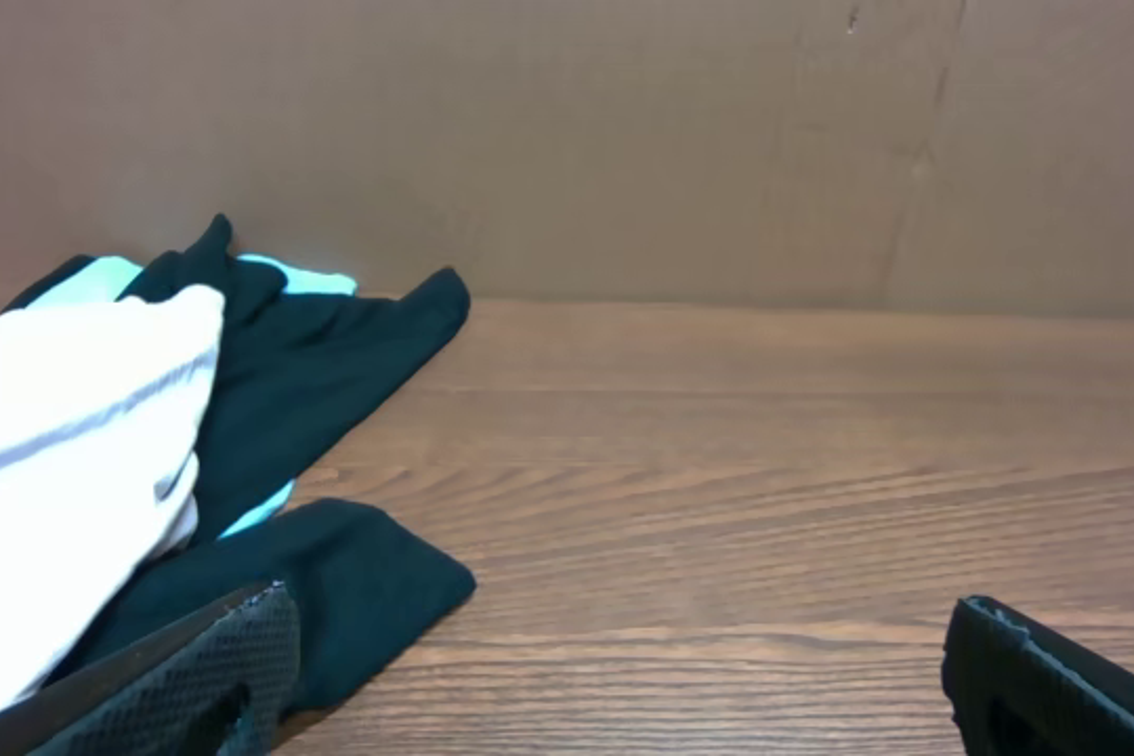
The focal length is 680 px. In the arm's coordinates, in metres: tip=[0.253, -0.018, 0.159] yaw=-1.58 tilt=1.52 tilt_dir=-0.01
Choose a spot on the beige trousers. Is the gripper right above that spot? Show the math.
Beige trousers: pixel (57, 473)
Going straight down, the gripper lands: below the picture
Gap right in the picture ≈ -0.231 m
Gap up in the picture ≈ 0.163 m
Picture right, in the arm's axes = (cos(yaw), sin(yaw)) = (cos(-1.58), sin(-1.58)) = (-0.009, -1.000)
Picture up, in the arm's axes = (-sin(yaw), cos(yaw)) = (1.000, -0.009)
Move = gap right × picture right + gap up × picture up = -0.231 × (-0.009, -1.000) + 0.163 × (1.000, -0.009) = (0.165, 0.230) m
New position = tip + move = (0.253, -0.018) + (0.165, 0.230) = (0.418, 0.212) m
Length of the move = √(0.165² + 0.230²) = 0.283 m
Lined up (within 0.02 m)? 0.283 ≥ 0.02, so no
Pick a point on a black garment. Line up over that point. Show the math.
Black garment: pixel (320, 379)
Going straight down, the gripper lands: below the picture
Gap right in the picture ≈ -0.185 m
Gap up in the picture ≈ 0.318 m
Picture right, in the arm's axes = (cos(yaw), sin(yaw)) = (cos(-1.58), sin(-1.58)) = (-0.009, -1.000)
Picture up, in the arm's axes = (-sin(yaw), cos(yaw)) = (1.000, -0.009)
Move = gap right × picture right + gap up × picture up = -0.185 × (-0.009, -1.000) + 0.318 × (1.000, -0.009) = (0.320, 0.182) m
New position = tip + move = (0.253, -0.018) + (0.320, 0.182) = (0.573, 0.164) m
Length of the move = √(0.320² + 0.182²) = 0.368 m
Lined up before moving (within 0.02 m)? 0.368 ≥ 0.02, so no
